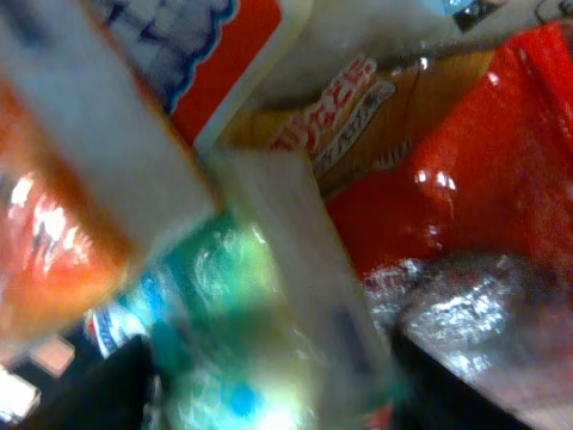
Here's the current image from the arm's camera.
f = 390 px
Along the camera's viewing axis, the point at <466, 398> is 6.4 centimetres out.
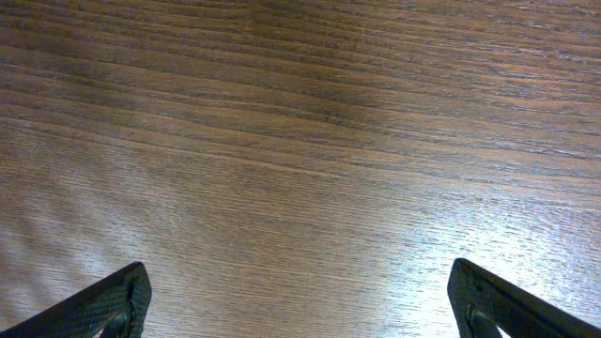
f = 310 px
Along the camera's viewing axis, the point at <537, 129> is 12.0 centimetres out.
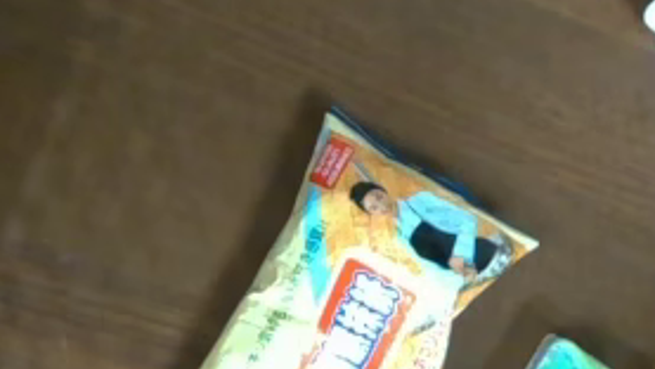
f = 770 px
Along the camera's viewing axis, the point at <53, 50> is 43.8 centimetres out.
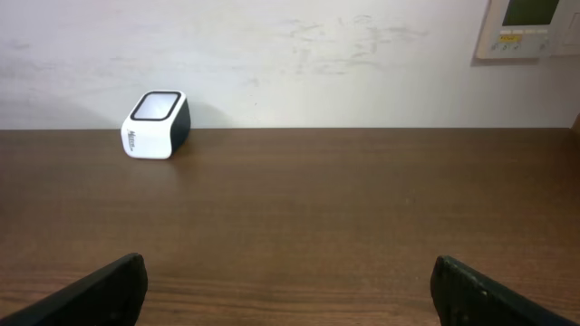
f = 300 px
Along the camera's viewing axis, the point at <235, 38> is 55.0 centimetres out.
